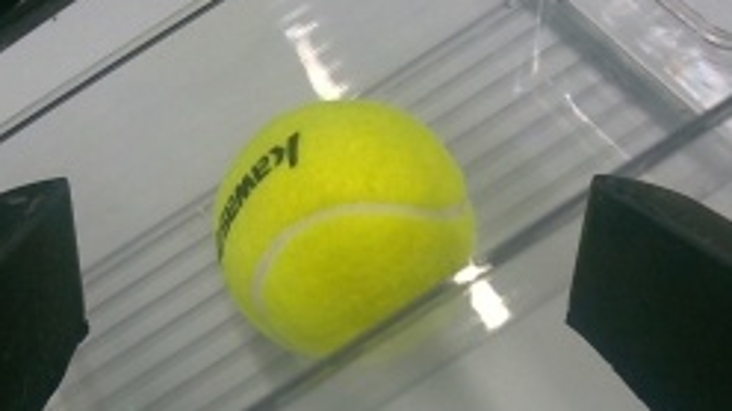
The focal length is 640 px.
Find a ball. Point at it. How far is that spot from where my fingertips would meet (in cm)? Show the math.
Where the fingertips would meet: at (333, 264), depth ≈ 11.2 cm
Ball: at (343, 229), depth ≈ 14.1 cm
Forward = object depth - fingertip depth = 14.1 - 11.2 = 2.9 cm
Right of the fingertips ≈ 0.5 cm
Down from the fingertips ≈ -0.6 cm
Straight-line distance = sqrt(forward^2 + right^2 + down^2) = sqrt(2.9^2 + 0.5^2 + (-0.6)^2) = 3.0 cm
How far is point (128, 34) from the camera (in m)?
0.273
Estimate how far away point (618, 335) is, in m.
0.088
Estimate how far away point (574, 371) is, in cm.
18.0
